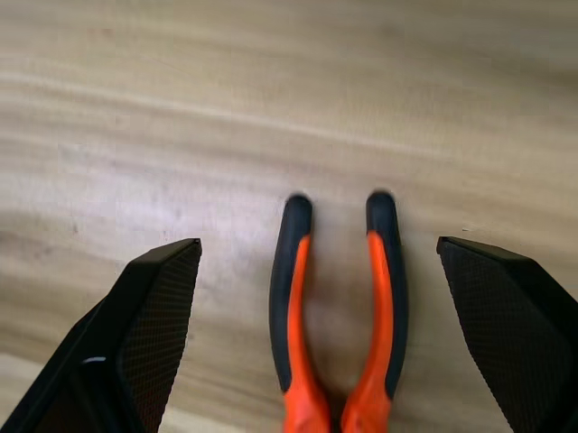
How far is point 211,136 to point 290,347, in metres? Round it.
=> Roughly 0.11 m.
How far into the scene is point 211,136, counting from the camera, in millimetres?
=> Roughly 176 mm.
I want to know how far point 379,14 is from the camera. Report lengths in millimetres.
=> Roughly 178 mm.
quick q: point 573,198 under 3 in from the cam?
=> No.
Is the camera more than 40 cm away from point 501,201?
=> No.
